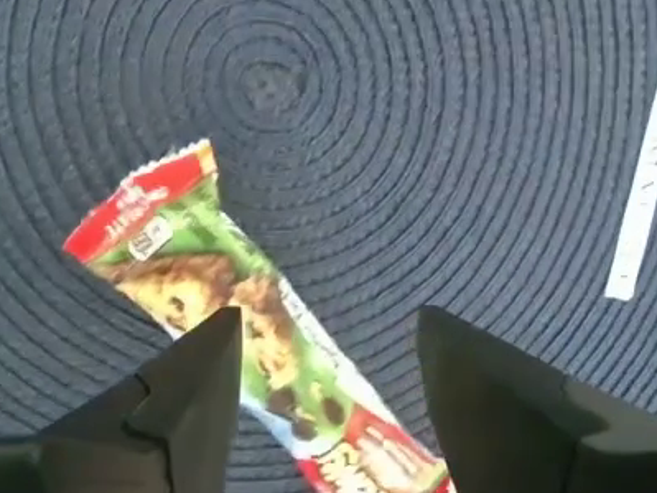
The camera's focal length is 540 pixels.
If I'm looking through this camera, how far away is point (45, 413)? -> 13.7 cm
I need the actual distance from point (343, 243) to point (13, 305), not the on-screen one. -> 9.0 cm
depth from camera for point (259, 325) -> 13.2 cm
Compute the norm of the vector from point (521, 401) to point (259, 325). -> 7.4 cm
